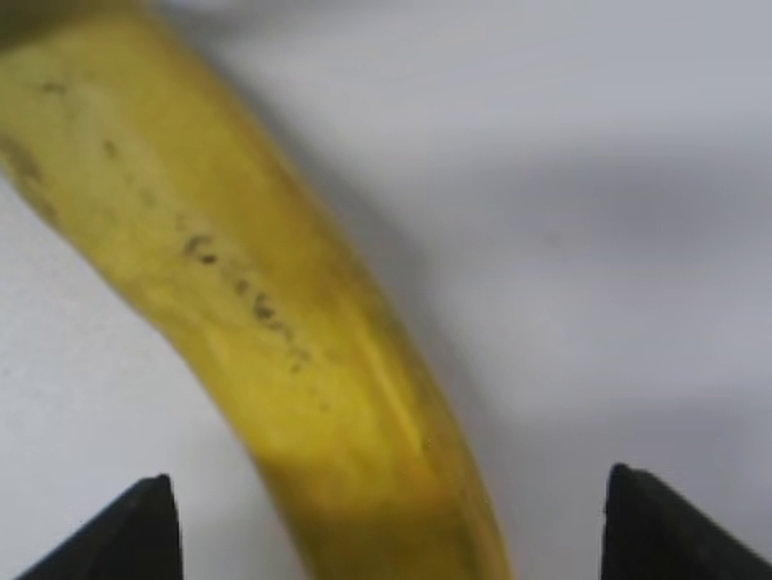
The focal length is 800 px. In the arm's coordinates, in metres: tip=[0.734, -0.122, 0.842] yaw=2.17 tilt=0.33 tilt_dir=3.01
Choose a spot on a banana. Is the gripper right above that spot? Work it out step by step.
Banana: pixel (317, 391)
Where the gripper would land: (385, 516)
Error right in the image ≈ -0.009 m
Error up in the image ≈ 0.020 m
Image right, in the arm's axes = (cos(yaw), sin(yaw)) = (cos(2.17), sin(2.17)) = (-0.564, 0.826)
Image up, in the arm's axes = (-sin(yaw), cos(yaw)) = (-0.826, -0.564)
Move = error right × image right + error up × image up = -0.009 × (-0.564, 0.826) + 0.020 × (-0.826, -0.564) = (-0.011, -0.019) m
Target = tip + move = (0.734, -0.122) + (-0.011, -0.019) = (0.723, -0.141) m
Distance to move = √((-0.011)² + (-0.019)²) = 0.022 m
Lined up (within 0.02 m)? 0.022 ≥ 0.02, so no
